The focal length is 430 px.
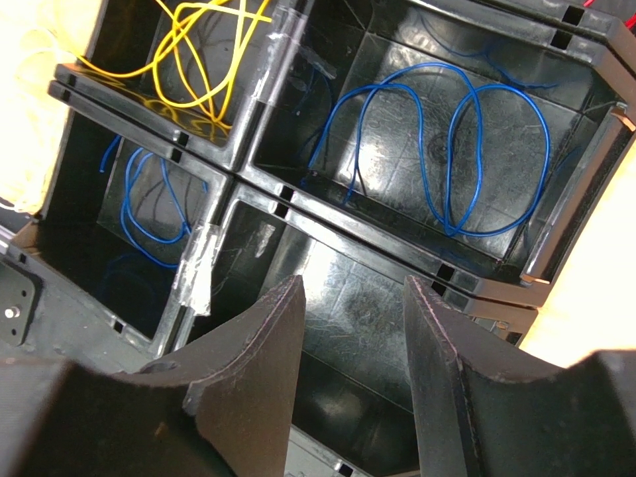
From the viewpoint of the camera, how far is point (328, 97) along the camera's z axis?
0.273 m

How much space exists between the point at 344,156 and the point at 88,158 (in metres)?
0.199

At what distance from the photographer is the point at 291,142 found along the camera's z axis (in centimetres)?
25.7

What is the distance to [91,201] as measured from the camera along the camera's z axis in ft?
1.176

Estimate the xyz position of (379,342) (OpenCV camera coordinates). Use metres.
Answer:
(0.043, 0.072, 0.293)

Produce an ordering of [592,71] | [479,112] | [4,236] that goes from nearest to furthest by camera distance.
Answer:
1. [592,71]
2. [479,112]
3. [4,236]

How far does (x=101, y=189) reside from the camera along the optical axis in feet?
1.179

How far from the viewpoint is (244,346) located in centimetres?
8.7

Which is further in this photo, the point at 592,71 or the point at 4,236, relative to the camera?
the point at 4,236

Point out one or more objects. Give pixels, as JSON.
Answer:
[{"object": "blue cable", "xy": [462, 149]}]

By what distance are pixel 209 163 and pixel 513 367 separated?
198 millimetres

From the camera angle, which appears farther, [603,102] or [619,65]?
[603,102]

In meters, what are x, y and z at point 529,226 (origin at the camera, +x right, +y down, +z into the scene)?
(0.123, -0.007, 0.238)

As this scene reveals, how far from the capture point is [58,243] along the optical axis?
31.9cm

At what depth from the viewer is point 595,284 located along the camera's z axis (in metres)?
0.242

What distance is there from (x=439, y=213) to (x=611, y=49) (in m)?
0.127

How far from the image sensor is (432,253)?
0.658ft

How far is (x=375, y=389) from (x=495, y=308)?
4.94 inches
